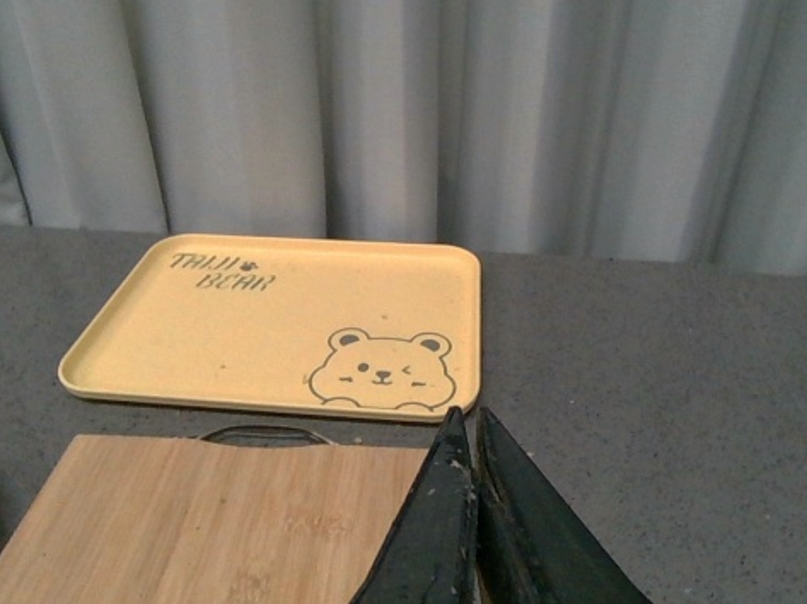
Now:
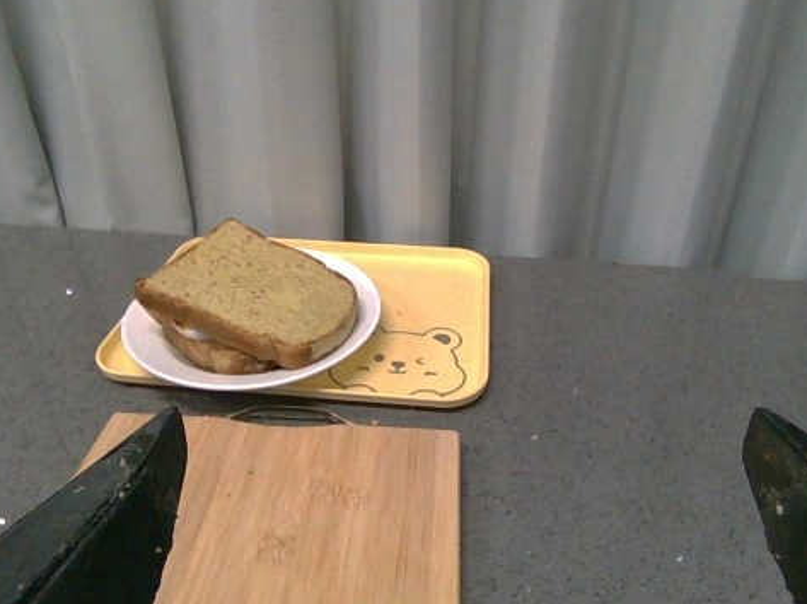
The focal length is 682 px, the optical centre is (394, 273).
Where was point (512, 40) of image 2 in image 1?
[502, 24]
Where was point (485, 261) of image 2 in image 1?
[475, 259]
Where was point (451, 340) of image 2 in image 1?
[440, 346]
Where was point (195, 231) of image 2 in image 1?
[169, 228]
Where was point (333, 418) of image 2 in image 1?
[313, 437]
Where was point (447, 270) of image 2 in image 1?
[435, 269]
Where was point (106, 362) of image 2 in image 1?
[69, 377]
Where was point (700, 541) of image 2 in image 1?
[709, 570]
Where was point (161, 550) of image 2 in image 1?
on the gripper
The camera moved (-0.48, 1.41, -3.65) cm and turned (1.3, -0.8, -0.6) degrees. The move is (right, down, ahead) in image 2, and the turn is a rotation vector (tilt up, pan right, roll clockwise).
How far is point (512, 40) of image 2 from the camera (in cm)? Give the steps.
Match in image 1: (502, 24)
Lens distortion: small
Corrected for the turn = (502, 24) rotated by (-1.3, 0.8, 0.6) degrees = (513, 42)
Disparity in y = 42 - 40 = 2 px, too small to triangulate
Estimated depth ≈ 62.7 cm
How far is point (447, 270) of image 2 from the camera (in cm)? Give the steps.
Match in image 1: (435, 269)
Lens distortion: small
Corrected for the turn = (435, 269) rotated by (-1.3, 0.8, 0.6) degrees = (445, 285)
Disparity in y = 285 - 270 = 15 px
Pixels from centre = 285 - 273 = 12 px
Depth = (focal length · move down - pixels from centre · move ahead) / disparity = (682 · 1.41 - 12 · (-3.65)) / 15 = (961.62 - (-43.8)) / 15 = 1005.42 / 15 = 67.0 cm
